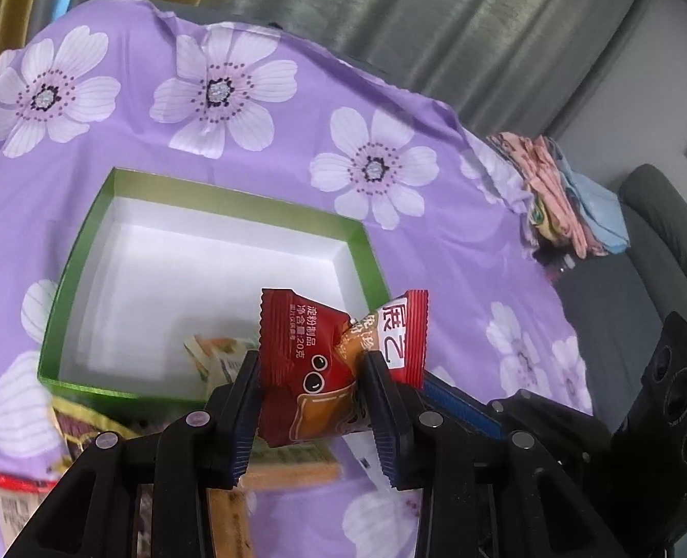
Q: Between the surface at (391, 393) and the surface at (454, 361), which is at greater depth?
A: surface at (454, 361)
Q: Nearer to camera: the surface at (465, 447), or the surface at (296, 62)?
A: surface at (465, 447)
Q: Which one is more distant from the lens: the surface at (258, 403) or the surface at (93, 59)?
A: surface at (93, 59)
Q: How far from the camera would you say the surface at (424, 283) is in centimetres? Leave out the unit.
A: 45.3
Q: The surface at (424, 283) to the surface at (93, 59), how far in centimetres? Leave out the unit.
A: 60.8
